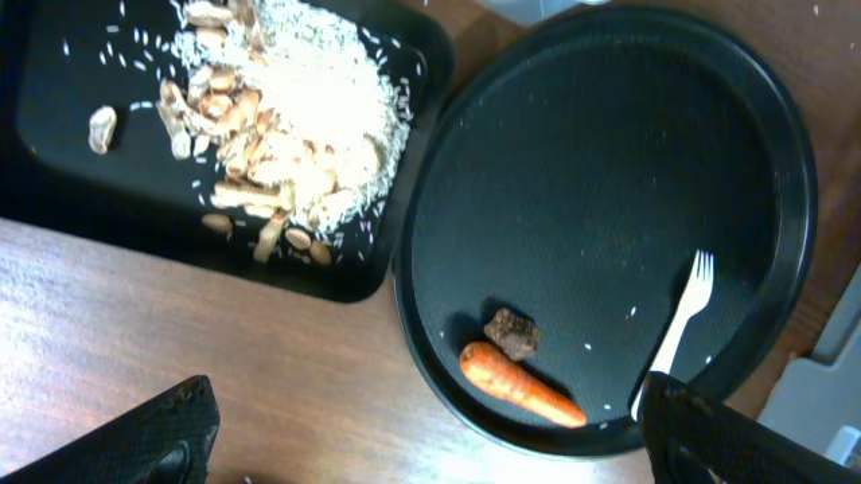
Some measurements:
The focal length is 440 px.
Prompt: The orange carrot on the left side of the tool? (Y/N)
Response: N

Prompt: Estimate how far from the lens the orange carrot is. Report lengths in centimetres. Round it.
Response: 34

